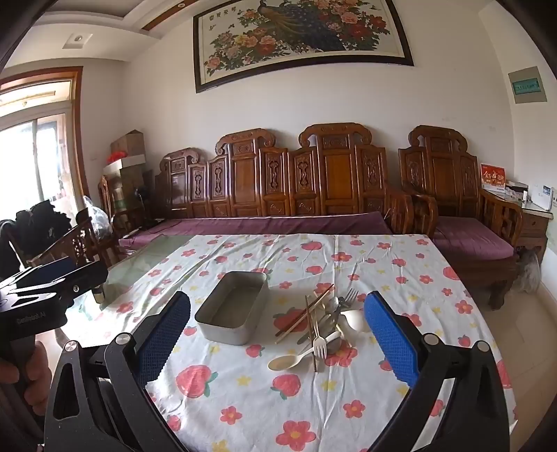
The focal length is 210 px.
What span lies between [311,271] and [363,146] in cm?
108.8

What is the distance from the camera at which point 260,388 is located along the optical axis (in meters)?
0.30

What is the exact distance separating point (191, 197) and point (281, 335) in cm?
167.9

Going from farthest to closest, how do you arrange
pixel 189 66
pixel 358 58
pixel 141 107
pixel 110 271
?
pixel 141 107, pixel 189 66, pixel 358 58, pixel 110 271

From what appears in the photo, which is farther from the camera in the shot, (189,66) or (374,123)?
(189,66)

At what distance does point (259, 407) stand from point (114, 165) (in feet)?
7.43

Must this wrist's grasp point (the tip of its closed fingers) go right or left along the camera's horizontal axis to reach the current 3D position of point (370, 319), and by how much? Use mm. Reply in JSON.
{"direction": "right", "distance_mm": 52}

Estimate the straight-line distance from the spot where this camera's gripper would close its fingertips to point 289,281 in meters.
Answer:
0.48

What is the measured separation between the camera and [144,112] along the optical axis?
5.668 feet

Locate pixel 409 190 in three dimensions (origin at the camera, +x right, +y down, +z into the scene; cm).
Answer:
(78.2, -26.3, 108.2)

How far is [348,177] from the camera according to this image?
4.520 ft

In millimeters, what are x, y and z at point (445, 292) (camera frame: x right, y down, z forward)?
(446, 154, 425)

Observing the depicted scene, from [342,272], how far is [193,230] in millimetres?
1190

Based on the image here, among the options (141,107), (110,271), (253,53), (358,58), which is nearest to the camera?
(110,271)

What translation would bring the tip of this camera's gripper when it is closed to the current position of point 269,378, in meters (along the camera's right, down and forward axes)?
(-0.015, 0.218, 0.189)

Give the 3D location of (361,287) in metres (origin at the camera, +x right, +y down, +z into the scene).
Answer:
(0.224, 0.140, 0.530)

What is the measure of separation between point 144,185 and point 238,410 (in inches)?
89.27

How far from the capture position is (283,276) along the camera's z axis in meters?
0.63

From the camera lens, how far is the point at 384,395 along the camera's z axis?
0.24 meters

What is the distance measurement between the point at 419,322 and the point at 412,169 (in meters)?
1.24

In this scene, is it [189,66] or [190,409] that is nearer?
[190,409]

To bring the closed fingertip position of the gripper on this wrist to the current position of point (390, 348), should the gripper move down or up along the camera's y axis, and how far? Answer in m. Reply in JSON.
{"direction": "down", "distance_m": 0.017}

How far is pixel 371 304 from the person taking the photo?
10.9 cm

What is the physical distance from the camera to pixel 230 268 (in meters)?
0.70

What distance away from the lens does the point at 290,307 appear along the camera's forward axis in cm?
49.7

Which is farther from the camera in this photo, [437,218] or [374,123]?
[374,123]

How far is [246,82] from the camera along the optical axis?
139.6 cm
